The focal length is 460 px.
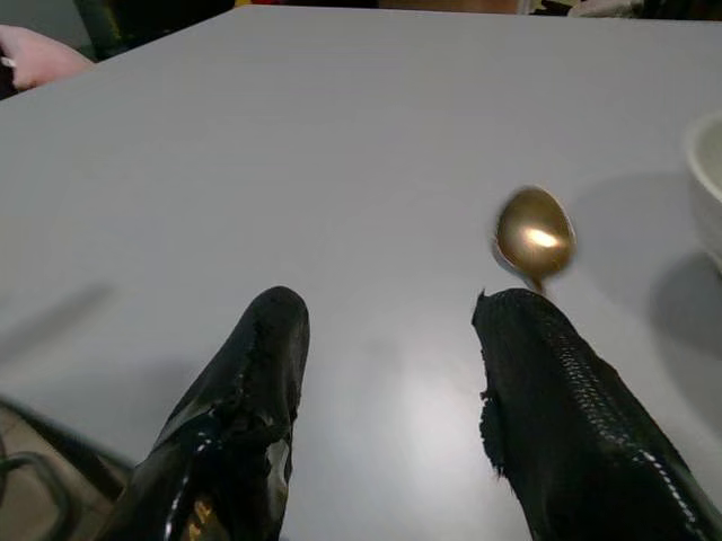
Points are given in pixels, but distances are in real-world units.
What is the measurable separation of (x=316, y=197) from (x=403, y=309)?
0.107 meters

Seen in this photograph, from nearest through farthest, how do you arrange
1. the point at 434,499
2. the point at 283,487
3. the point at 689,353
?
the point at 283,487 < the point at 434,499 < the point at 689,353

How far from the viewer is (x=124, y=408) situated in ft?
0.579

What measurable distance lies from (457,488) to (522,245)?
12.1 cm

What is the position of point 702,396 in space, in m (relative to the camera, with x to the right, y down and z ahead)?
(0.124, 0.047, 0.166)

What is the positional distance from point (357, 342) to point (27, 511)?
0.971 meters

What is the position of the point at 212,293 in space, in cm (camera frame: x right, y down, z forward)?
(-7.2, 1.4, 22.1)

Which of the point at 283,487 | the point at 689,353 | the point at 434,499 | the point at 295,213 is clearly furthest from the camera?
the point at 295,213

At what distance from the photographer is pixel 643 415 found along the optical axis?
0.061 meters

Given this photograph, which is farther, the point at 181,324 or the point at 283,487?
the point at 181,324

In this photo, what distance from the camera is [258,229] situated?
25.8cm

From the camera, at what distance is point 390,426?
16.3cm

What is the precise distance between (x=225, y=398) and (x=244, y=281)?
166mm

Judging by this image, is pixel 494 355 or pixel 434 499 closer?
pixel 494 355

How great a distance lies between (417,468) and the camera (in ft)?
0.494

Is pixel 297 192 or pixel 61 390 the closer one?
pixel 61 390

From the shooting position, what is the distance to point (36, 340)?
0.206 meters

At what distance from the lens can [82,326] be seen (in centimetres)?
21.1

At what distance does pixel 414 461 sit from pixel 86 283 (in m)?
0.187

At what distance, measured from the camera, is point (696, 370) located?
0.173 meters

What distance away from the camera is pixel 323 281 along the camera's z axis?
0.222 m

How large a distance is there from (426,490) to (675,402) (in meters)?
0.097

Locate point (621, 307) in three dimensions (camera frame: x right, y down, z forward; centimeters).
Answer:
(11.3, 1.8, 19.8)
